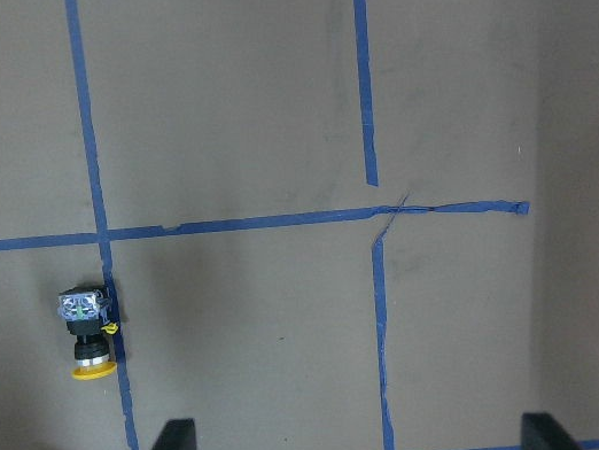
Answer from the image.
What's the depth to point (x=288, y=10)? Approximately 17.6 inches
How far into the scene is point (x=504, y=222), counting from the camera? Approximately 18.2 inches
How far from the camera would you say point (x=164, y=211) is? Approximately 18.7 inches
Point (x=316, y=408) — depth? Approximately 19.4 inches
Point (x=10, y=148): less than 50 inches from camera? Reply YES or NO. YES
